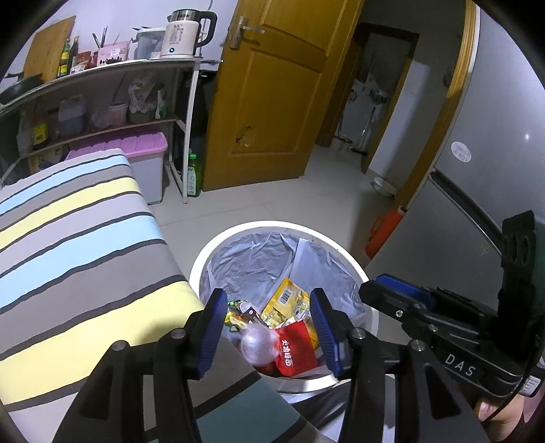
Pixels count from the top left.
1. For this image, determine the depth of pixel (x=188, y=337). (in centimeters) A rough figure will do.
That's 7 cm.
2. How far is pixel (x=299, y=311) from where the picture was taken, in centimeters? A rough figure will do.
The depth is 33 cm.
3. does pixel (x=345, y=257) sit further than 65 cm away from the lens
No
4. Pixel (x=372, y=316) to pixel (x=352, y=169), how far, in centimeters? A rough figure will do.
Around 236 cm, point to point.
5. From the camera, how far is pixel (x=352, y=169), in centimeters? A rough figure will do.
Somewhere near 224 cm.
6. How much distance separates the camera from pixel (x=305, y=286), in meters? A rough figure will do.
Around 0.35 m.
